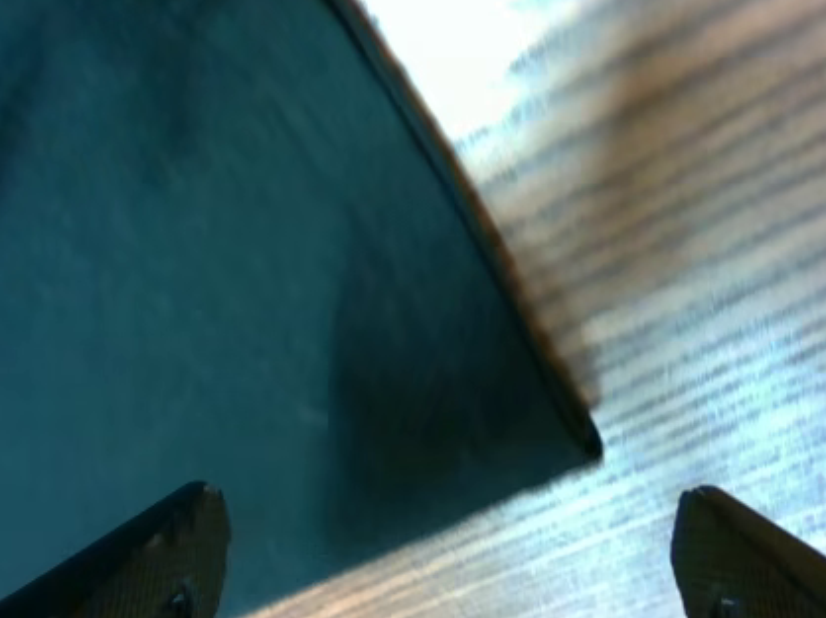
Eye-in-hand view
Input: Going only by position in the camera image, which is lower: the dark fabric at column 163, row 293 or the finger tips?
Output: the finger tips
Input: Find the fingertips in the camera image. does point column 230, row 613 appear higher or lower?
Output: lower
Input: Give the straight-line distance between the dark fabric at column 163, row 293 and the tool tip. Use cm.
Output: 9
